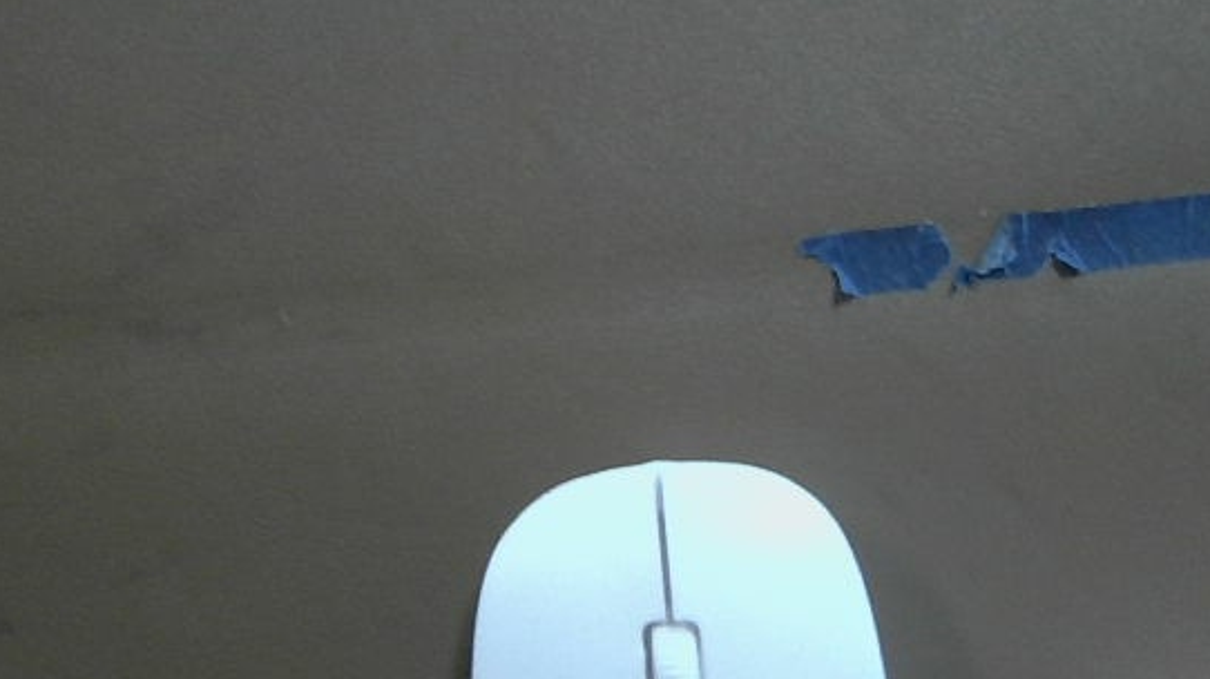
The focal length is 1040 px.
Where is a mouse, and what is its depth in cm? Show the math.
Position in the image: (677, 630)
Endpoints: (476, 623), (874, 623)
Apparent size = 874 − 476 = 398 px
True size ≈ 5.7 cm
Distance from the camera = focal length × true size ÷ apparent size = 1040 × 5.7 ÷ 398 = 14.9 cm
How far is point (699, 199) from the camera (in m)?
0.160
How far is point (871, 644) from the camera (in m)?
0.149
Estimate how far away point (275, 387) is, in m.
0.161
